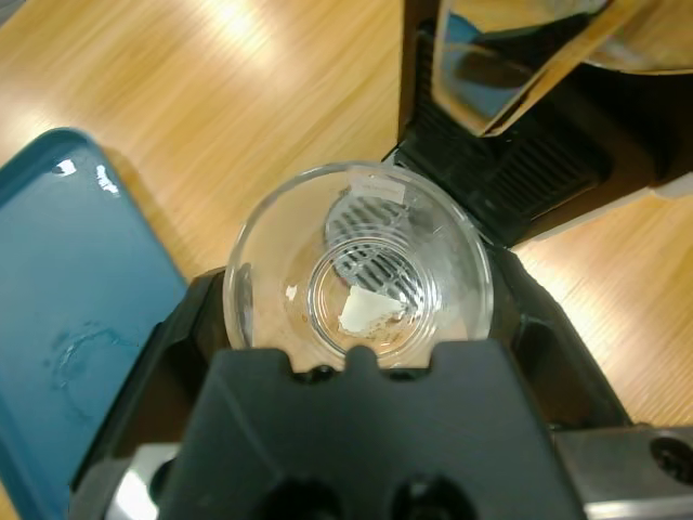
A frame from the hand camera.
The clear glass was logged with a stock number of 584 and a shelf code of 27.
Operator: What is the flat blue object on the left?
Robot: It is a blue tray with a raised rim.
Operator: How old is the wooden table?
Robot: Can't tell from the photo.
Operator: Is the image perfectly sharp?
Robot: No, it looks a little soft and grainy.
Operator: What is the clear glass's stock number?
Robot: The clear glass's stock number is 584.
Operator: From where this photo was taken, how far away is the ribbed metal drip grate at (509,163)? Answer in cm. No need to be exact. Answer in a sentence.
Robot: It's roughly 12 cm from the lens.
